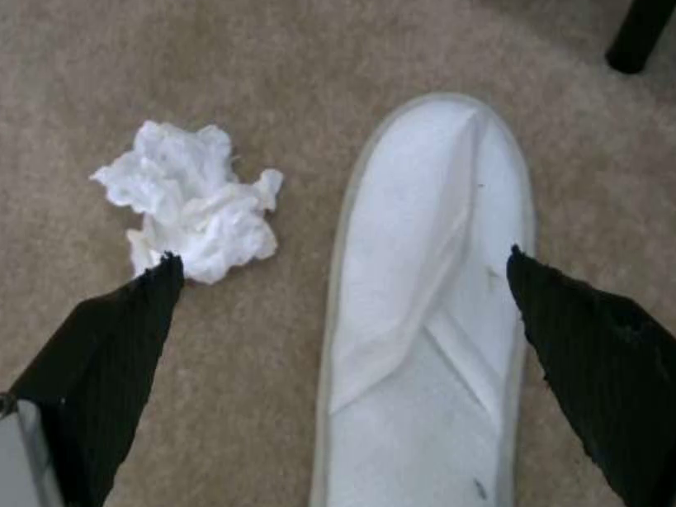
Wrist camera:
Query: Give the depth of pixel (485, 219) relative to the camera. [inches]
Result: about 9.2 in
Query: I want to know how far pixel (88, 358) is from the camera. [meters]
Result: about 0.071 m
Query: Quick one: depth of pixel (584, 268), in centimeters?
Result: about 24.7 cm
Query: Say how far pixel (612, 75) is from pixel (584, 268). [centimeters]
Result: about 14.5 cm
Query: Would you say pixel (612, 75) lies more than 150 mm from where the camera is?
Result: yes
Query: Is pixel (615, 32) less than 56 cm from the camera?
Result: yes
